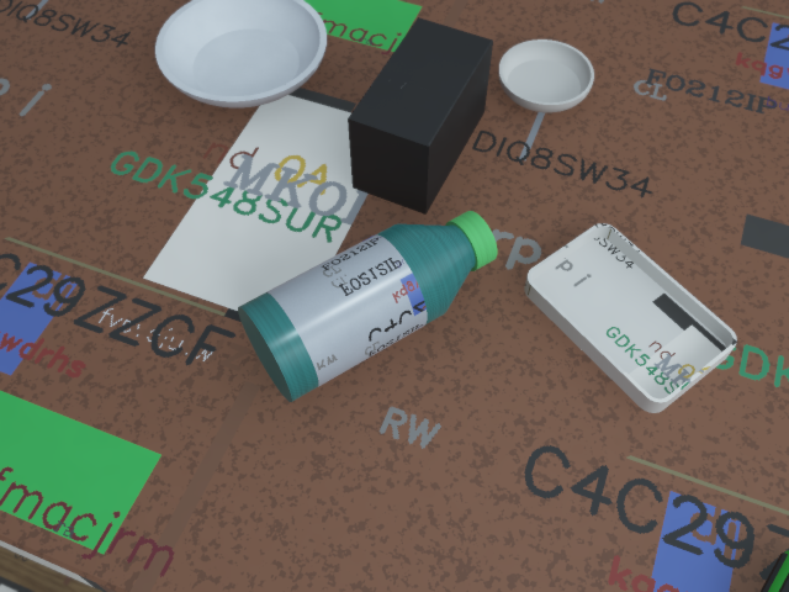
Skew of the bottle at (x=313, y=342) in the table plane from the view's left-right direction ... 33°
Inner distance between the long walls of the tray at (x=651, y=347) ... 60 millimetres
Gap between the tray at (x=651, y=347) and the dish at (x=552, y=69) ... 93 millimetres
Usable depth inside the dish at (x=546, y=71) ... 11 millimetres
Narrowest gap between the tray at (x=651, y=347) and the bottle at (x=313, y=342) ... 21 millimetres
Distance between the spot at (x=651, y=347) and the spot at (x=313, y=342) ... 181 millimetres
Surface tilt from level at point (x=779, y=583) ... 53°
